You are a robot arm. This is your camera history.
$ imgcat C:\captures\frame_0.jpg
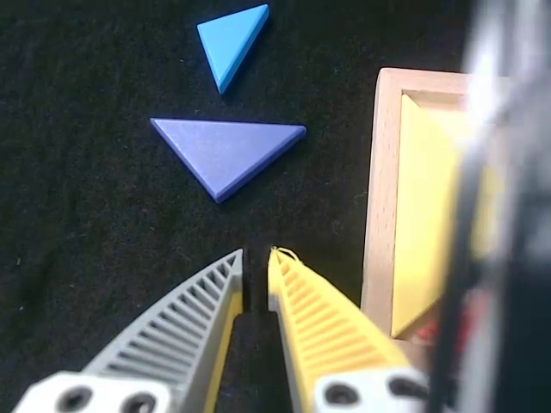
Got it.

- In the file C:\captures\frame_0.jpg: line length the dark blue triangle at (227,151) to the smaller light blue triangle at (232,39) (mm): 54
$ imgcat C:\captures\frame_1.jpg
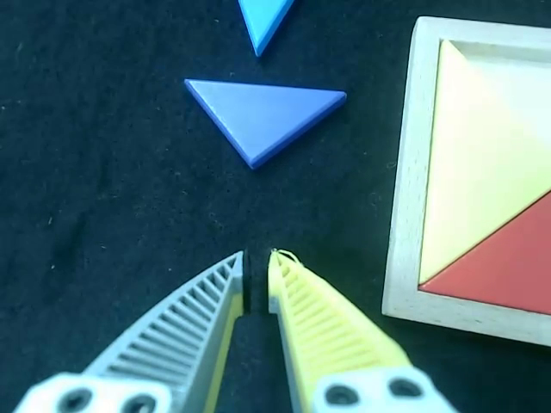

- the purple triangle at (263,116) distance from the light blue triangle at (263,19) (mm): 45
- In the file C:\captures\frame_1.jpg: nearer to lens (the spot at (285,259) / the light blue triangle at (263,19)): spot at (285,259)
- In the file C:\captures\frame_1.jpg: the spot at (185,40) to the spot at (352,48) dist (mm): 72
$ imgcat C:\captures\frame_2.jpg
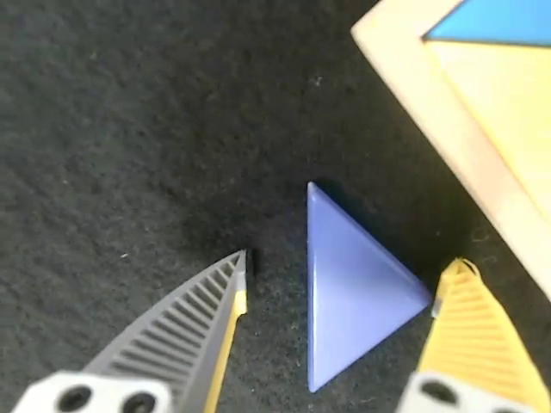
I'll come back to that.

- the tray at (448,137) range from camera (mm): 89
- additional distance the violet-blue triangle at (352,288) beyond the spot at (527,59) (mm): 21
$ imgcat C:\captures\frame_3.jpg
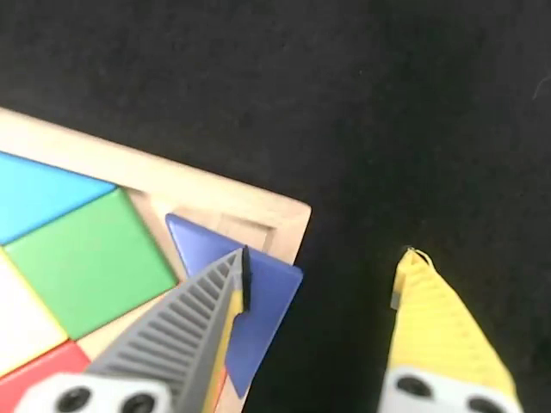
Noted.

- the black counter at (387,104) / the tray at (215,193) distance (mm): 66
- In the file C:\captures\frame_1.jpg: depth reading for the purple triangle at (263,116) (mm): 151
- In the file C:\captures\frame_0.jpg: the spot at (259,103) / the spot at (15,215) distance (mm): 113
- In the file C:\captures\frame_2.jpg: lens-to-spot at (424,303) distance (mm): 105
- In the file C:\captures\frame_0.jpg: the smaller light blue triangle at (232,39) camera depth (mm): 174
